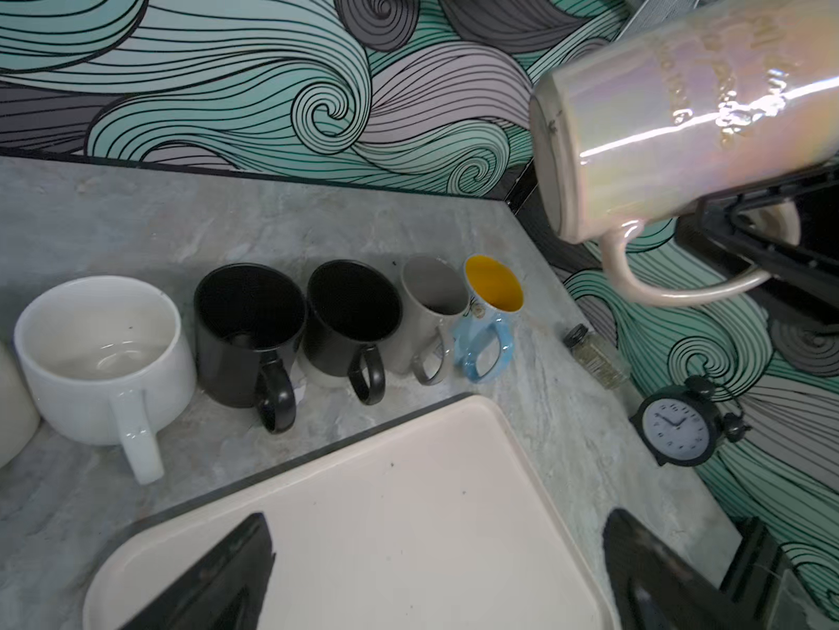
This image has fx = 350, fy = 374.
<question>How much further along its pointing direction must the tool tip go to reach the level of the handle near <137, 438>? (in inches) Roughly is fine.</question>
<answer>4 inches</answer>
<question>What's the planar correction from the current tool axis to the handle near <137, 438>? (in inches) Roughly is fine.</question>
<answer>7 inches left, 3 inches down</answer>
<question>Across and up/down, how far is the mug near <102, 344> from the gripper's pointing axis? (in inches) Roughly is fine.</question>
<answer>11 inches left, 2 inches down</answer>
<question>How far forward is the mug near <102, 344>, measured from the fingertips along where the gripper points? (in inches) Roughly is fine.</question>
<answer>8 inches</answer>
